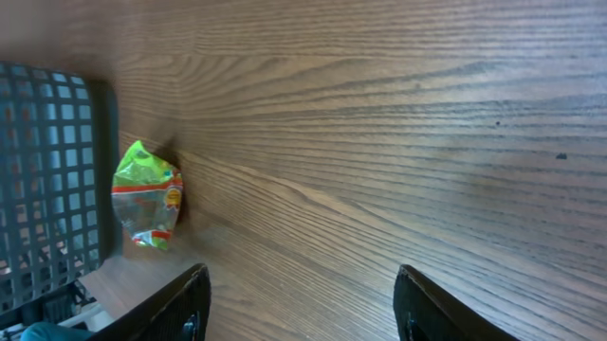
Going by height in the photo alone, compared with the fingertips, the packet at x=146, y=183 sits higher.
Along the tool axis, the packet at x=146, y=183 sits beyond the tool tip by 29.2 centimetres.
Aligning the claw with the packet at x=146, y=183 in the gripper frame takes 20.8 centimetres to the left and 11.6 centimetres down.
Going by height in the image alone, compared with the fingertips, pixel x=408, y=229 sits higher.
